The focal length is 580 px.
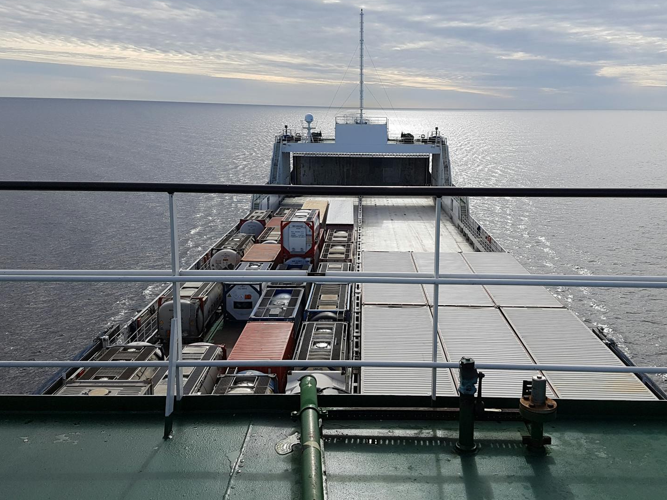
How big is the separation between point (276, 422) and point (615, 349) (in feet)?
52.1

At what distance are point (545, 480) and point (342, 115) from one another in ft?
136

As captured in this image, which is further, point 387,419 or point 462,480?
point 387,419

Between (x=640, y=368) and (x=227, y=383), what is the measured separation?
530 inches

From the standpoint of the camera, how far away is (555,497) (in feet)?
9.15

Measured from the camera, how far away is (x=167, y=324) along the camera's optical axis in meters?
22.2

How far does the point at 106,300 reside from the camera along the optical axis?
30.4m

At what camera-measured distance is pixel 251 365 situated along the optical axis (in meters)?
3.28

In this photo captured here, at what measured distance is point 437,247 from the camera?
310cm

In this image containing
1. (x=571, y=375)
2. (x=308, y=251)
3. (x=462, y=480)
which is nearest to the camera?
(x=462, y=480)

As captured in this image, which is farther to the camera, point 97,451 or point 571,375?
point 571,375

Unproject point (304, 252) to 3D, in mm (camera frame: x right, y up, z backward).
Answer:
(-1236, -102, -25229)

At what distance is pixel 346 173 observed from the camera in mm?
38763

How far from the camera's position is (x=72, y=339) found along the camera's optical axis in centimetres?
2608

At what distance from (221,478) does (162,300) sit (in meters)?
21.9

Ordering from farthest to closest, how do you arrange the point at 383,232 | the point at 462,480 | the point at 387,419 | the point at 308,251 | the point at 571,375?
the point at 383,232 → the point at 308,251 → the point at 571,375 → the point at 387,419 → the point at 462,480

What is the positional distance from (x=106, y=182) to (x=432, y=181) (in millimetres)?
35278

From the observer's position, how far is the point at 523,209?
53920 millimetres

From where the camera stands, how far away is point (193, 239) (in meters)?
42.2

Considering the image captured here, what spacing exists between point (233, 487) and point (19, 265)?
36.3 meters

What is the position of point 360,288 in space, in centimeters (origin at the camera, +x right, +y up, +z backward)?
(95, -132, -2016)

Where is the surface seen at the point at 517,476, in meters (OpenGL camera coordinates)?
(0.95, -1.17, -2.95)
